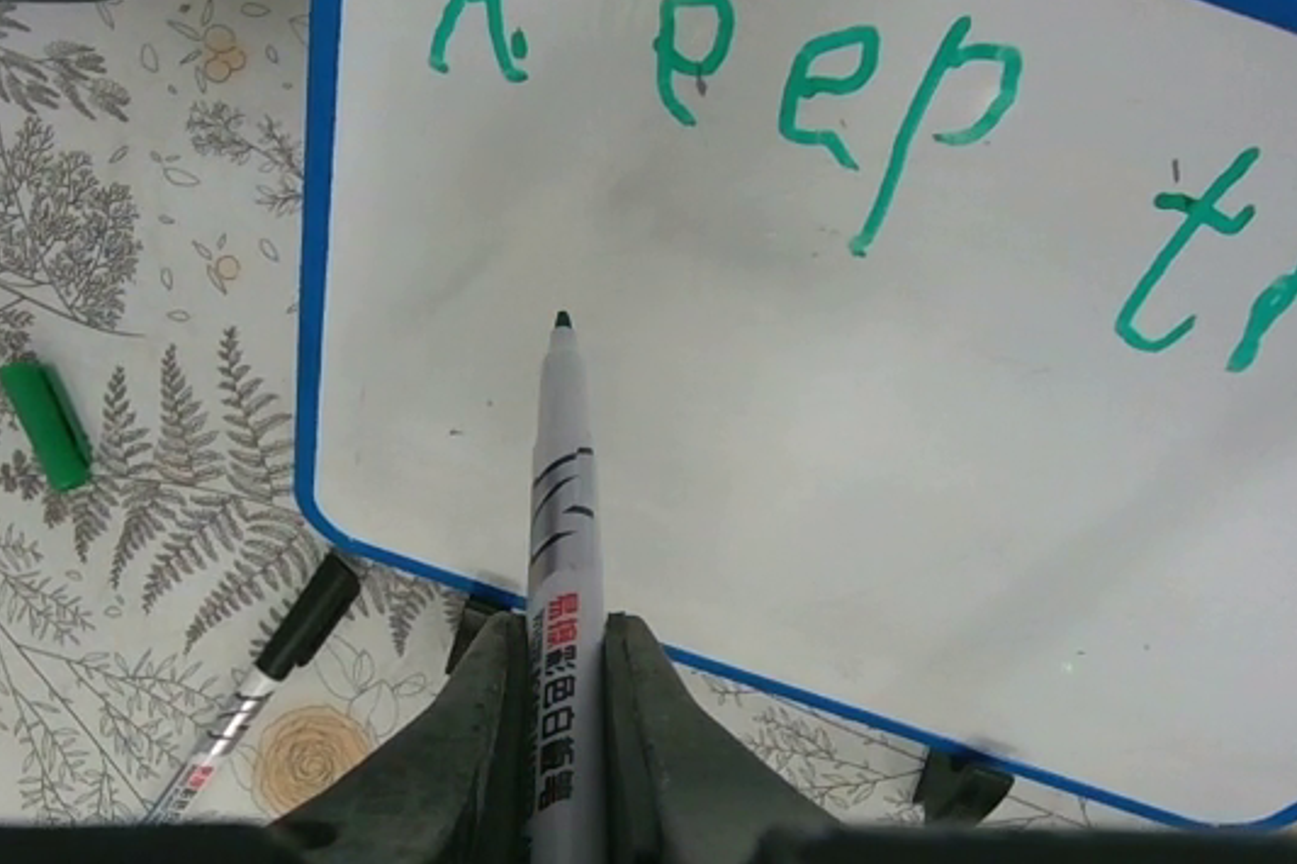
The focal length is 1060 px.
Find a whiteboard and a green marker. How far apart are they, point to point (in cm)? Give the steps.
Whiteboard: pixel (1181, 565), depth ≈ 24.1 cm
Green marker: pixel (35, 390), depth ≈ 32.0 cm
Offset across the image ≈ 30.8 cm
Depth offset = 32.0 − 24.1 = 7.9 cm
Total distance = √(offset across the image² + depth offset²) = √(30.8² + 7.9²) = 31.8 cm
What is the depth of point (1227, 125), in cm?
16.9
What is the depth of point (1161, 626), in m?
0.257
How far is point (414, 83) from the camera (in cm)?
19.7
